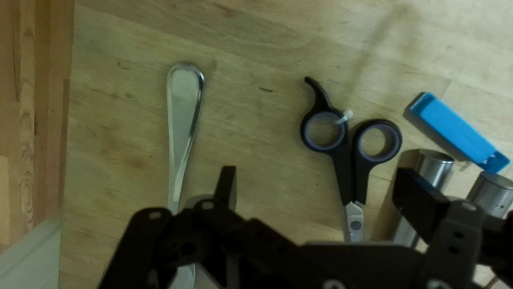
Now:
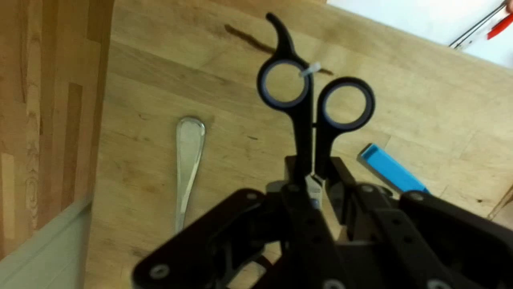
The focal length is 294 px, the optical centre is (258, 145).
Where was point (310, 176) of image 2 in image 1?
moved
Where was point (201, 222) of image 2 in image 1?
on the gripper
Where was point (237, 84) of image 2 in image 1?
[245, 15]
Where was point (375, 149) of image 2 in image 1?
[429, 100]
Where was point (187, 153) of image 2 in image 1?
[181, 113]
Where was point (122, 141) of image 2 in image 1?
[97, 99]
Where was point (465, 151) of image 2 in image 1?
out of view
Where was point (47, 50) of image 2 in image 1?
[41, 45]
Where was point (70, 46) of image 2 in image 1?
[64, 41]
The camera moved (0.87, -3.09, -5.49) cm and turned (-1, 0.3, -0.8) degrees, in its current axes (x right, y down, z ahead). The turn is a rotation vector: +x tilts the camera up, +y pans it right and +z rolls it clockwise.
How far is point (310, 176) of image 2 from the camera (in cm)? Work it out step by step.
Same point in image 1: it moved, so can't triangulate
Depth by eye ≈ 15.3 cm
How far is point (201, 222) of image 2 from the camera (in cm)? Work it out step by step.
Same point in image 1: it moves with the camera, so can't triangulate
Depth by eye ≈ 10.3 cm
